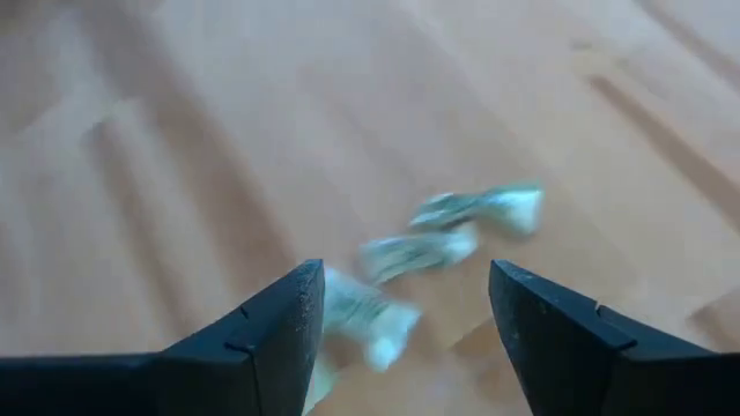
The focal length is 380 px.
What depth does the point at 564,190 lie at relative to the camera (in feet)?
0.604

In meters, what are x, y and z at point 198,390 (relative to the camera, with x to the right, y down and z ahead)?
(-0.021, 0.022, 0.045)

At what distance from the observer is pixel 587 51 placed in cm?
19.4

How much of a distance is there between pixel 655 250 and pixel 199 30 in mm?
307

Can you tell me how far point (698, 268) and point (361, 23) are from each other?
219 millimetres

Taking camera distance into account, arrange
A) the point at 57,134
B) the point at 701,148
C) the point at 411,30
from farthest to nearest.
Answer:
the point at 57,134, the point at 411,30, the point at 701,148

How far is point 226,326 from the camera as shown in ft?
0.221

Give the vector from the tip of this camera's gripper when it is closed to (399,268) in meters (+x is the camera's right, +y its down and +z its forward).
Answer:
(0.001, 0.012, 0.087)

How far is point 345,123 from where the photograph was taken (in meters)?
0.221

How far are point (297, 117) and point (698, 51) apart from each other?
0.696ft

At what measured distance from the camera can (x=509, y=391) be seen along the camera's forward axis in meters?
0.173

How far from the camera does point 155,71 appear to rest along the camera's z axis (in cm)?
26.7

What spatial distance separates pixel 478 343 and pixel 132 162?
9.80 inches

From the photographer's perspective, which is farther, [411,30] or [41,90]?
[41,90]

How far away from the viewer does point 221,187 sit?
233 mm

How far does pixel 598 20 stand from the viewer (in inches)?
7.73

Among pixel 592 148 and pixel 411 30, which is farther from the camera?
pixel 411 30

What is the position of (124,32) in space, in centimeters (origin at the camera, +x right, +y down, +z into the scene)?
(-19.3, -13.5, 28.3)

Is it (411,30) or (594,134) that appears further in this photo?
(411,30)

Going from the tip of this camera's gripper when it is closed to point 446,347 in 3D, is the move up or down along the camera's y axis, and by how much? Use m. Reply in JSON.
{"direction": "down", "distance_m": 0.049}

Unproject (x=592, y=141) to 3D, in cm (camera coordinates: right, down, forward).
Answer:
(10.7, -3.4, 18.5)

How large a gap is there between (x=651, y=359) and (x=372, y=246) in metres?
0.154

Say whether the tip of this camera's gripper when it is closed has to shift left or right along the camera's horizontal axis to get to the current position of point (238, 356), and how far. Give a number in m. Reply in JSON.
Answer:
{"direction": "left", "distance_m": 0.032}

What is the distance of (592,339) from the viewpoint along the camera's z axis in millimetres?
64

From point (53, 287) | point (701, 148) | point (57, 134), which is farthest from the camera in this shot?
point (57, 134)

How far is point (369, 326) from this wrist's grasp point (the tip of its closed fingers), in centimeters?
9.1

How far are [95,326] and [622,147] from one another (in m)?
0.322
